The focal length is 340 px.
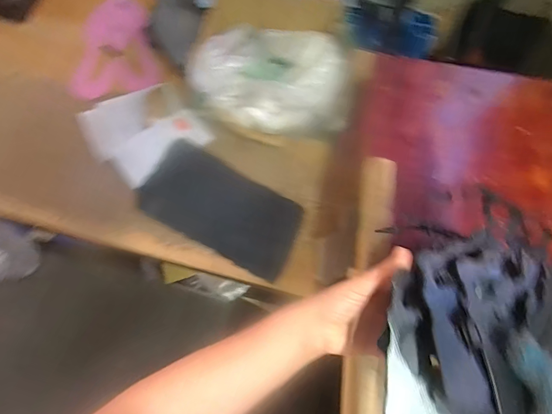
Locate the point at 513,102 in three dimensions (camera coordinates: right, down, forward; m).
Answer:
(0.418, -0.184, 0.607)

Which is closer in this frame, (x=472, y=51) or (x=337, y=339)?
(x=337, y=339)

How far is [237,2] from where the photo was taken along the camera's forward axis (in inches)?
28.44

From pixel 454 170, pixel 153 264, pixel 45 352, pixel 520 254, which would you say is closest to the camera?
pixel 520 254

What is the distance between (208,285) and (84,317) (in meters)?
0.85

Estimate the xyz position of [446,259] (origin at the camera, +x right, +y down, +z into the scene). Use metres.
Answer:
(0.150, 0.046, 0.303)

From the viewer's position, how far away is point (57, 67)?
0.77m

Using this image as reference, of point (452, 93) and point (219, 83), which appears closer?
point (452, 93)

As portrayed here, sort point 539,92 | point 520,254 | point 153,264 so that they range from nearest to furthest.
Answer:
point 520,254
point 539,92
point 153,264

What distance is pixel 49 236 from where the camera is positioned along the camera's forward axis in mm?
964

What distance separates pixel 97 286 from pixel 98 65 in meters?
1.10

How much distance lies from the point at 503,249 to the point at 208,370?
0.941 feet

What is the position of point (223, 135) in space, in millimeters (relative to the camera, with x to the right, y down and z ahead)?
(-103, -140, 672)

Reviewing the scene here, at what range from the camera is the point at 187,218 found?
2.032 ft

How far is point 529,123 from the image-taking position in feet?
1.94

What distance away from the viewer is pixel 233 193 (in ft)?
2.09

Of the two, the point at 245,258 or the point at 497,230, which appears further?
the point at 245,258

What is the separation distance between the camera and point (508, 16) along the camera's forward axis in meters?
1.34

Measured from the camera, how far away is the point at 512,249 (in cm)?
31.7

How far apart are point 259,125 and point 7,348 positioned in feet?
4.76

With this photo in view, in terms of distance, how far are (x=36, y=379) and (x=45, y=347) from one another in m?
0.12

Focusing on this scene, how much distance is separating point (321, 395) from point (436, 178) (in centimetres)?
45.6

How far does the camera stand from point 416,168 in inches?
21.47
